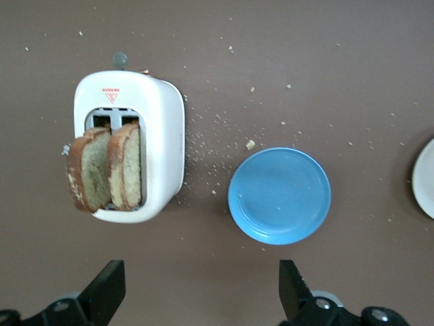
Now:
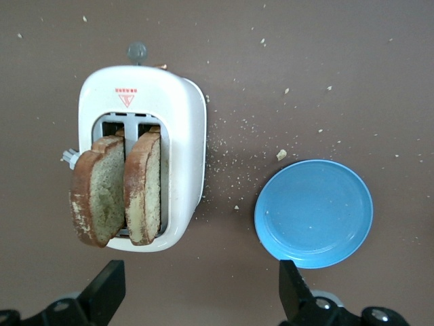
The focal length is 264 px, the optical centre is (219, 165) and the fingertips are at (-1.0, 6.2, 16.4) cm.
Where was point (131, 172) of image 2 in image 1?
[112, 149]
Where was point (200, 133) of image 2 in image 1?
[177, 126]
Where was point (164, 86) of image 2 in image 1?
[141, 86]
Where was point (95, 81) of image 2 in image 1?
[86, 83]
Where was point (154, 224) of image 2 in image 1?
[135, 196]
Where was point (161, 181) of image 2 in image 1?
[140, 163]
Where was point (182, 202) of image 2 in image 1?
[159, 179]
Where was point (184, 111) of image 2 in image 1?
[157, 105]
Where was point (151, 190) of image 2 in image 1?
[131, 168]
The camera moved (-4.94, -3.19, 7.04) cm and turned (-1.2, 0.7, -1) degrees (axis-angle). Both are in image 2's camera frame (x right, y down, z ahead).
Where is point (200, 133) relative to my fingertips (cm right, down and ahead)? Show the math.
In image 1: (177, 126)
Lens distortion: small
Corrected for the turn = (177, 126) rotated by (1.2, -0.7, 1) degrees = (174, 119)
Disparity in x = 174 − 200 = -26 px
Pixels from centre = 174 − 219 = -45 px
Depth = (focal length × move right − pixels from centre × move ahead) / disparity = (264 × (-4.94) − (-45) × 7.04) / (-26) = (-1304.16 − (-316.8)) / (-26) = -987.36 / (-26) = 38.0 cm
Right of the camera = (x − centre x) × depth / focal length = (200 − 219) × 38.0 / 264 = -2.7 cm
Down from the camera = (y − centre y) × depth / focal length = (133 − 165) × 38.0 / 264 = -4.6 cm
Offset = (right, down, depth) − fingertips = (-2.7, -4.6, 38.0) − (-1.0, 6.2, 16.4) = (-1.7, -10.8, 21.6) cm
If I closed now, would that point be between the fingertips? no
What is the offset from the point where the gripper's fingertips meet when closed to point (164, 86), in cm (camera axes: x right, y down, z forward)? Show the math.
In image 1: (141, 86)
Lens distortion: small
Corrected for the turn = (141, 86) rotated by (1.2, -0.7, 1) degrees = (138, 78)
Disparity in x = 138 − 164 = -26 px
Pixels from centre = 138 − 219 = -81 px
Depth = (focal length × move right − pixels from centre × move ahead) / disparity = (264 × (-4.94) − (-81) × 7.04) / (-26) = (-1304.16 − (-570.24)) / (-26) = -733.92 / (-26) = 28.2 cm
Right of the camera = (x − centre x) × depth / focal length = (164 − 219) × 28.2 / 264 = -5.9 cm
Down from the camera = (y − centre y) × depth / focal length = (86 − 165) × 28.2 / 264 = -8.4 cm
Offset = (right, down, depth) − fingertips = (-5.9, -8.4, 28.2) − (-1.0, 6.2, 16.4) = (-4.9, -14.6, 11.8) cm
If I closed now, would that point be between the fingertips? no
